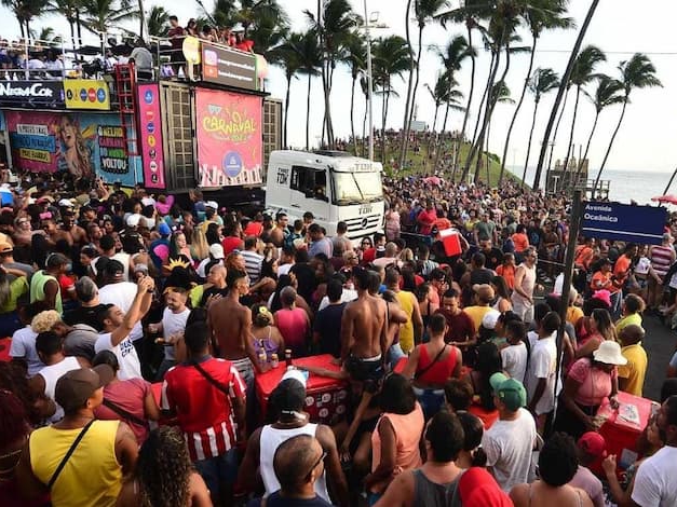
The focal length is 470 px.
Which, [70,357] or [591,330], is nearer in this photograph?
[70,357]

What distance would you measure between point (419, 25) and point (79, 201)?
82.7 ft

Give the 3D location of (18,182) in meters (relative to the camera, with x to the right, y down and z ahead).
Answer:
(-10.00, -2.21, 14.78)

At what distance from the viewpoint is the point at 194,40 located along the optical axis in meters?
12.8

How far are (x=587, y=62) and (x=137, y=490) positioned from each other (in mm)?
43533

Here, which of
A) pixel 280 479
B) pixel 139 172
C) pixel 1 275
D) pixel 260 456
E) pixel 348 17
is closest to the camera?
pixel 280 479

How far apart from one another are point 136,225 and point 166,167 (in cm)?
532

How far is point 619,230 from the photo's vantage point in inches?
151

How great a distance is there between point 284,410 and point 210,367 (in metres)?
0.71

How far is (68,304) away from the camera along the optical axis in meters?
5.36

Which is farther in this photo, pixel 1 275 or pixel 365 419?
pixel 1 275

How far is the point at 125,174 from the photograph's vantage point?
14115 mm

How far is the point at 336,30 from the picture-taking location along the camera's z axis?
27.0 m

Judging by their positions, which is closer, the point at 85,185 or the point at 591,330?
the point at 591,330

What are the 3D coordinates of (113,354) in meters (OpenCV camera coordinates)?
(-1.68, 0.75, 3.53)

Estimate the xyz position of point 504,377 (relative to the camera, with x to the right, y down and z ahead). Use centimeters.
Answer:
(119, 89, 337)

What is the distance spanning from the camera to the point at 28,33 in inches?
1171

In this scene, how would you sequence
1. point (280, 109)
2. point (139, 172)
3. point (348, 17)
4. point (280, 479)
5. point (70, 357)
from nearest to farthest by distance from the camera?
point (280, 479), point (70, 357), point (139, 172), point (280, 109), point (348, 17)

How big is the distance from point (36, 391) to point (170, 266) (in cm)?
314

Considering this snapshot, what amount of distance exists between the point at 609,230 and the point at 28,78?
17.6 meters

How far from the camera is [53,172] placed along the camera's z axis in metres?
15.8

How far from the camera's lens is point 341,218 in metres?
11.8

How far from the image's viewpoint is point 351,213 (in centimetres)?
1207
